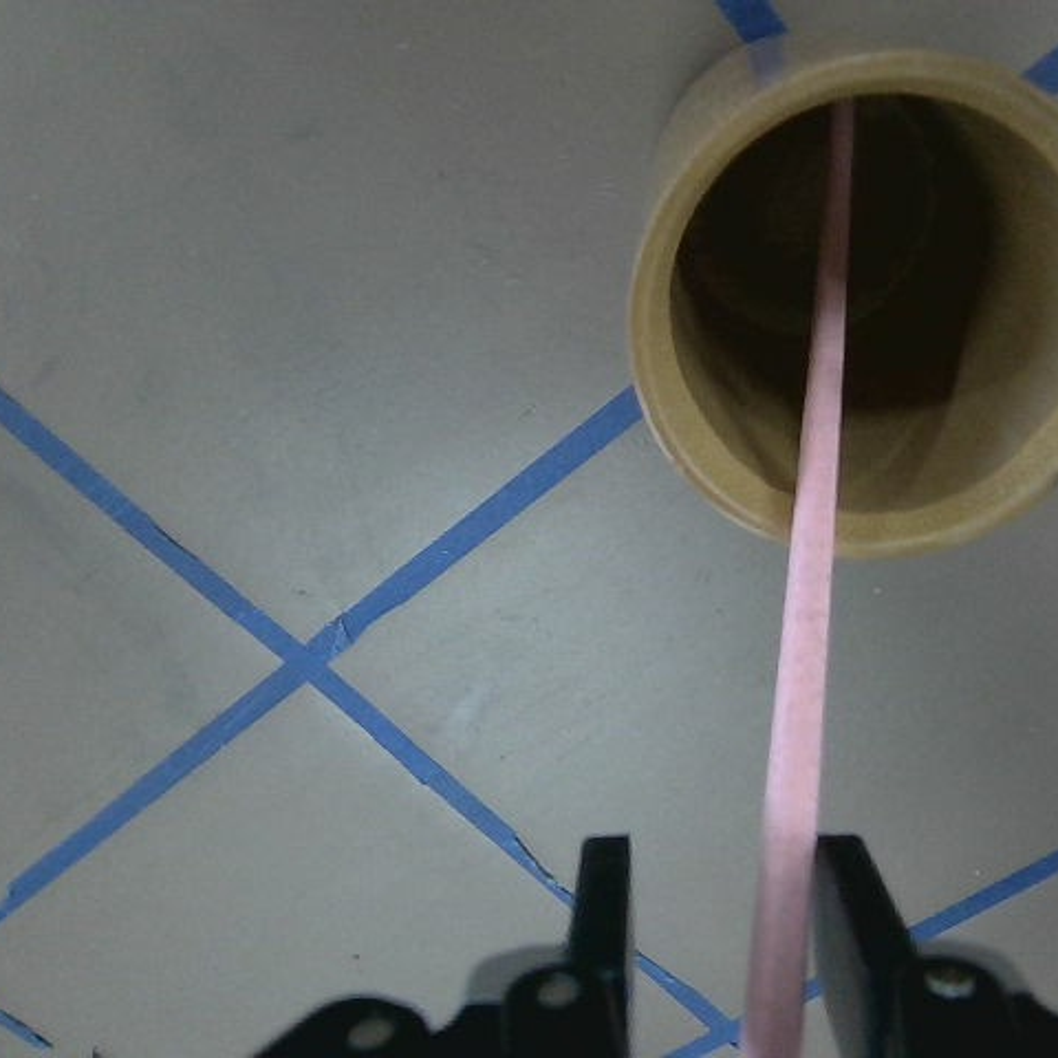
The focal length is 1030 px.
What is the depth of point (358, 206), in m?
0.279
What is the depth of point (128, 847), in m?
0.390
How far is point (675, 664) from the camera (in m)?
0.345
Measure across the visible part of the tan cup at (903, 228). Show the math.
True size ≈ 7.9 cm
Edge pixels: (840, 535), (939, 56)
Size in pixels = √((939 − 840)² + (535 − 56)²) = 489 px
